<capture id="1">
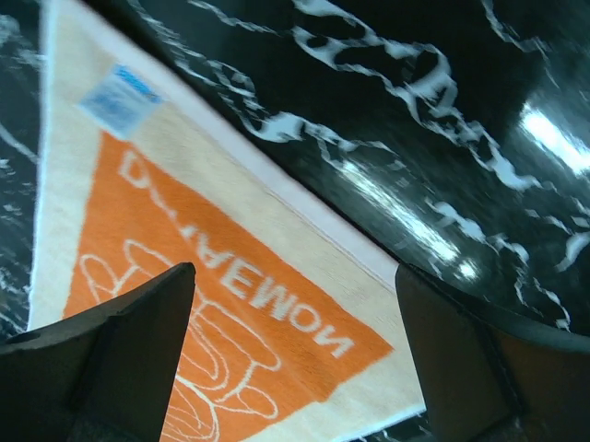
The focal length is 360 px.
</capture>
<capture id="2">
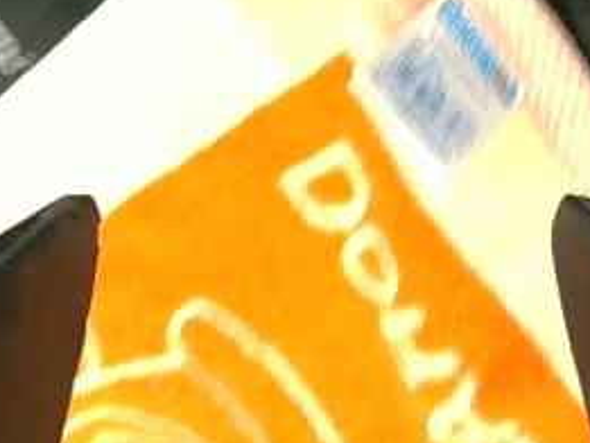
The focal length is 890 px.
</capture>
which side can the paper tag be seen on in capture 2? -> Right.
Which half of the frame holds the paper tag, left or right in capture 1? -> Left.
